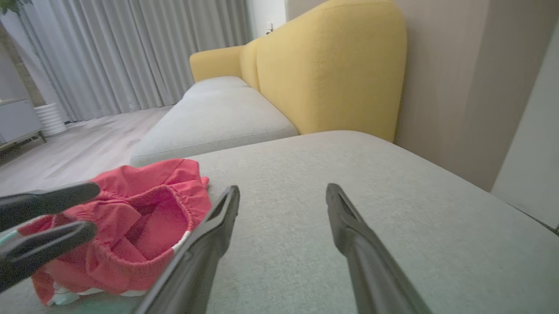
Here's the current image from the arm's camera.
### Is the gap between the camera and point (508, 43) smaller than 38 centimeters?
nope

### Compute the depth of point (397, 181) in camera coordinates.
roughly 32.1 centimeters

### depth from camera for point (99, 99)
roughly 313.3 centimeters

### From where the camera stands, is point (353, 164) or point (469, 266) closer?
point (469, 266)

### Depth reading at point (143, 147)?
roughly 67.9 centimeters

### How far is point (469, 266) located from point (99, 99)?
roughly 428.7 centimeters

